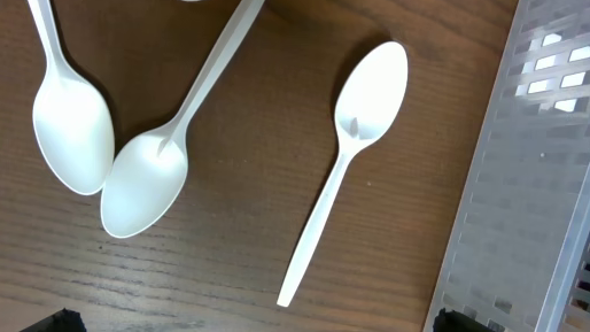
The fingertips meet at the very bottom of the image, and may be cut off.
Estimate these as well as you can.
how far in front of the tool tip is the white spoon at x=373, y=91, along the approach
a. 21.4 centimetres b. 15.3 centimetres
b
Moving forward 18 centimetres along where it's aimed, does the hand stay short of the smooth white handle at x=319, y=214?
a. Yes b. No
b
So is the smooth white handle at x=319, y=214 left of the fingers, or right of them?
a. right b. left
a
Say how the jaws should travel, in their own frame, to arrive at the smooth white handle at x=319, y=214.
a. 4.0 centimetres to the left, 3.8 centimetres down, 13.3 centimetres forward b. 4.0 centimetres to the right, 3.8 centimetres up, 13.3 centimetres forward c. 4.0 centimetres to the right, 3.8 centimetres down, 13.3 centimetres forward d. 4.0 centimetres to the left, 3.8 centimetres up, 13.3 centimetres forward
c
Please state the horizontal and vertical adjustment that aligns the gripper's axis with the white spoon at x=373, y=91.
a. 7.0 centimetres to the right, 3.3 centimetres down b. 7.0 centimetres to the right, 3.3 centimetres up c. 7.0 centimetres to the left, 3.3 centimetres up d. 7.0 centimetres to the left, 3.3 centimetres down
b
